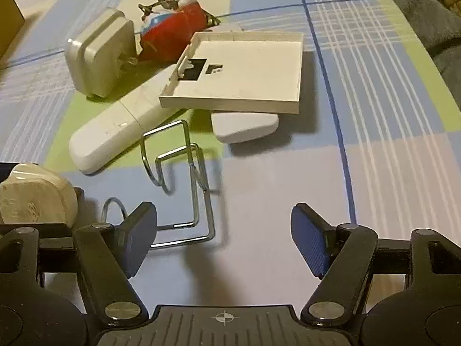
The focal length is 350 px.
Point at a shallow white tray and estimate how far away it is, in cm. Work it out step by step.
Pixel: (236, 70)
Opposite edges: (175, 67), (300, 73)
Apparent size = sqrt((300 - 175)^2 + (73 - 67)^2) = 125 px
Actual size: about 8.8 cm
Depth = focal length * actual size / apparent size = 350 * 8.8 / 125 = 24.6 cm
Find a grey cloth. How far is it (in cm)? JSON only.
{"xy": [448, 36], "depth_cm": 54.3}
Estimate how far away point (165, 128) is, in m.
0.249
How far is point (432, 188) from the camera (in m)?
0.172
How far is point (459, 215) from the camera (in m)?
0.156
